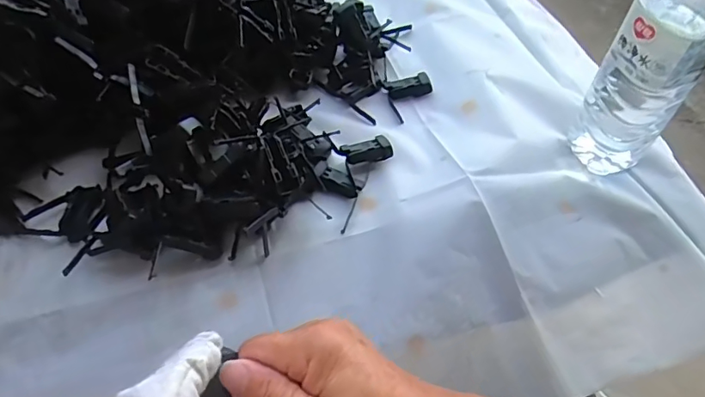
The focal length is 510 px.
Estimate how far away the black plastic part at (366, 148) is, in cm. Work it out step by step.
Opposite edges: (340, 154), (389, 141)
Actual size ~ 4.5 cm
Size in pixels = sqrt((389 - 340)**2 + (154 - 141)**2) = 51 px
Distance = focal length * actual size / size in pixels = 510 * 4.5 / 51 = 45.0 cm
